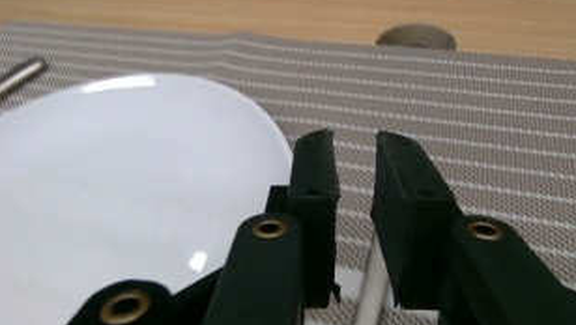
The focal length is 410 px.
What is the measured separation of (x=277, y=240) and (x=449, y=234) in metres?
0.03

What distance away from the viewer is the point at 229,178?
0.627 feet

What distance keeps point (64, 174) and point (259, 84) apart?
0.373 feet

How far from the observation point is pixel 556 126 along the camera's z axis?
0.19 metres

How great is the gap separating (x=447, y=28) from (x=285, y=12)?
12.0 centimetres

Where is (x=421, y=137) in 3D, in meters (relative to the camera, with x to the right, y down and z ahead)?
(0.067, -0.013, 0.198)

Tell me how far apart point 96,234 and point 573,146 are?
219mm

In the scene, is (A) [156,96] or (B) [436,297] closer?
(B) [436,297]

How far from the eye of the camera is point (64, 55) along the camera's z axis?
30.9 cm

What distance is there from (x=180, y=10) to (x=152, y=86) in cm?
12.6

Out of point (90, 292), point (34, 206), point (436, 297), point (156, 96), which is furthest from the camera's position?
point (156, 96)

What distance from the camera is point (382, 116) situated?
0.21m

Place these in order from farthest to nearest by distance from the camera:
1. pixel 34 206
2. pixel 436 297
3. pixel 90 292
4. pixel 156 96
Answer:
1. pixel 156 96
2. pixel 34 206
3. pixel 90 292
4. pixel 436 297

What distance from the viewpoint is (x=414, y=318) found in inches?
5.63

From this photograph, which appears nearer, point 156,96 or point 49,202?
point 49,202

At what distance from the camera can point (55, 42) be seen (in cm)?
32.6

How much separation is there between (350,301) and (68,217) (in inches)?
5.28

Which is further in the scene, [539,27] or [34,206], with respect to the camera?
[539,27]

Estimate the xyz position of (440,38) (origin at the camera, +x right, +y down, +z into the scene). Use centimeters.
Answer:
(9.8, -8.0, 25.0)

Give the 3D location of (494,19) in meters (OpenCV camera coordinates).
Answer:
(0.138, -0.095, 0.254)

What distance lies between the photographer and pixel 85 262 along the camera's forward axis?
0.18m

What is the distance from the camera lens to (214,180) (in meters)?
0.19

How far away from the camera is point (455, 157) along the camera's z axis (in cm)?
18.6
